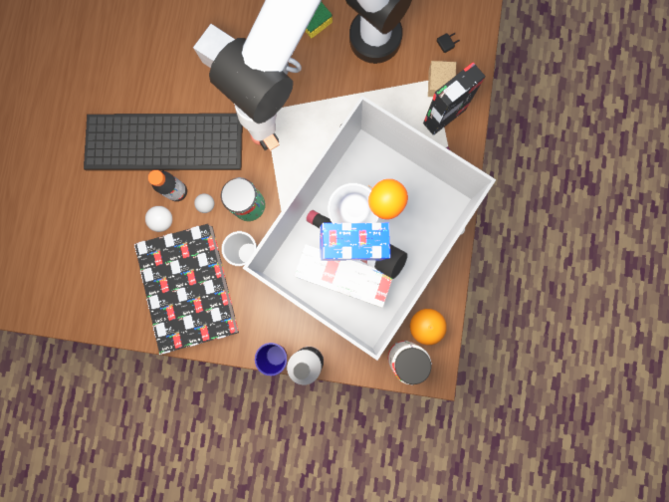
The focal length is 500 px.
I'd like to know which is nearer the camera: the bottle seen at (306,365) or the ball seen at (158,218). The bottle.
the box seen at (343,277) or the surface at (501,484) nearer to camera The box seen at (343,277).
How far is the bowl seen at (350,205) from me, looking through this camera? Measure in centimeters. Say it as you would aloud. One hundred three centimetres.
